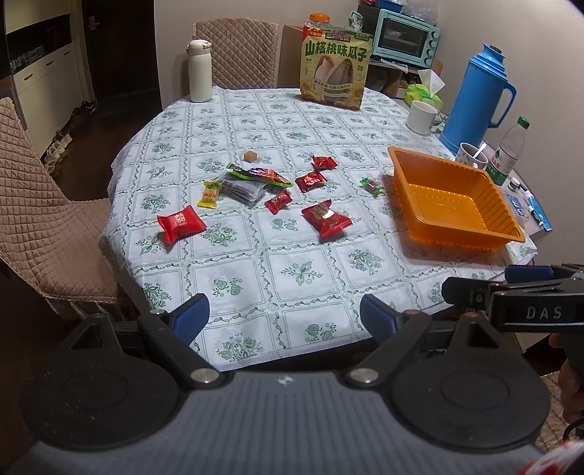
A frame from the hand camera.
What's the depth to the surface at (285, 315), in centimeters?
31.9 centimeters
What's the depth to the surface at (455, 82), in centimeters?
117.7 centimeters
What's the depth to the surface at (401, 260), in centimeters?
39.1 centimeters
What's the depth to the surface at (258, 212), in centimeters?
43.0 centimeters
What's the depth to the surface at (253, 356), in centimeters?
28.4 centimeters
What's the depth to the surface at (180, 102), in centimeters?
70.2 centimeters
